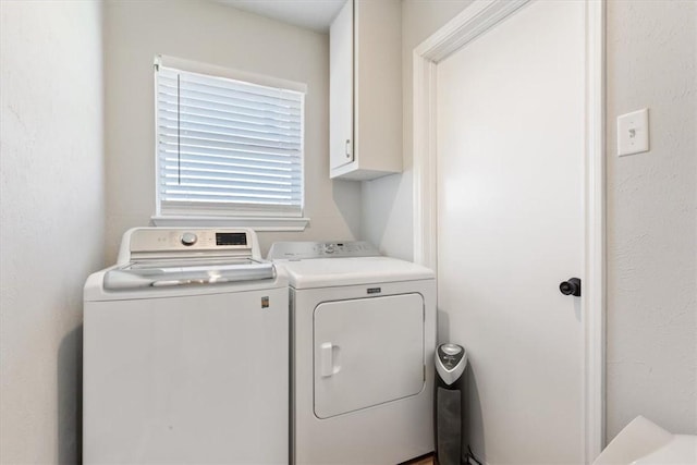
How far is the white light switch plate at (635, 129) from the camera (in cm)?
90.1
